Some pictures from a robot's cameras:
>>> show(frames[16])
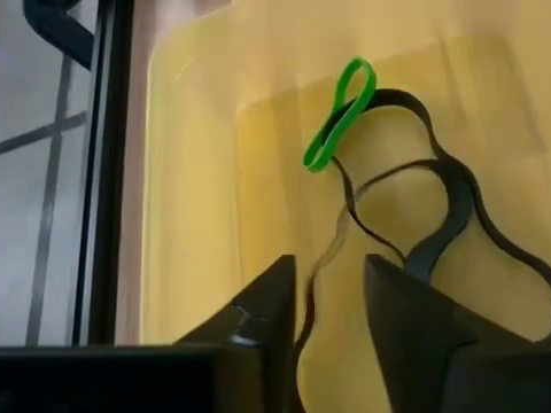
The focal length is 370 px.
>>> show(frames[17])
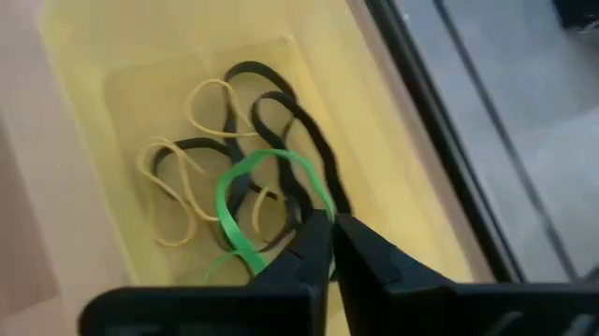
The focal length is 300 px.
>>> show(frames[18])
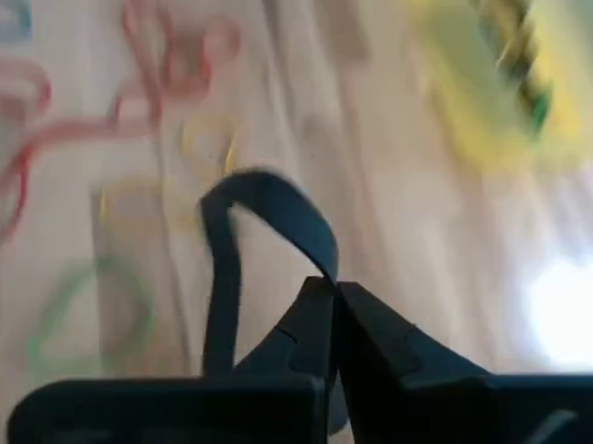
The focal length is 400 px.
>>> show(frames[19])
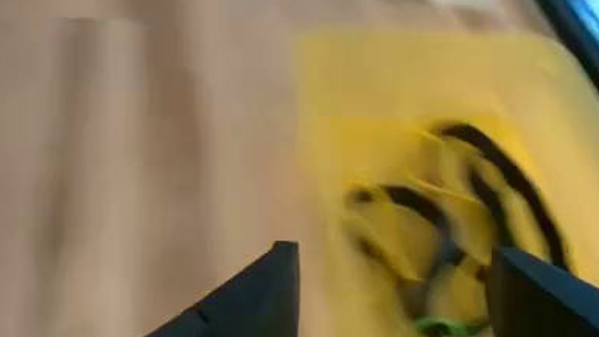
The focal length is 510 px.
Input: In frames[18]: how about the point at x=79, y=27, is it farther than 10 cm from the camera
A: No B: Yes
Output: B
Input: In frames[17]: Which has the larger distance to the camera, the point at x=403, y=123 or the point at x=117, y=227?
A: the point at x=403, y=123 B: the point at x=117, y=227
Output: A
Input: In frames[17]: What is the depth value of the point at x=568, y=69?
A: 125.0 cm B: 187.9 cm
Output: B
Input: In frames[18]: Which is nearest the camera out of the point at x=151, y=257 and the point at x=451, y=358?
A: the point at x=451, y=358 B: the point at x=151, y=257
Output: A
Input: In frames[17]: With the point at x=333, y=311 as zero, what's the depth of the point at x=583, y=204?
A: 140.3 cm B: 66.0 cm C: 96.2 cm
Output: A
